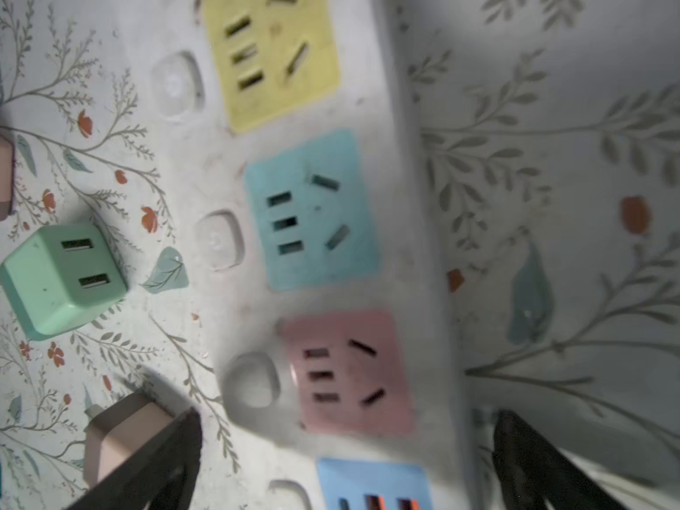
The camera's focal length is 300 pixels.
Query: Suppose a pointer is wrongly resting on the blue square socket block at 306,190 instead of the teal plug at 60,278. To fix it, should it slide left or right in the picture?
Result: left
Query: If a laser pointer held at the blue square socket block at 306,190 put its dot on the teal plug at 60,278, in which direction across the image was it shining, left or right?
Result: left
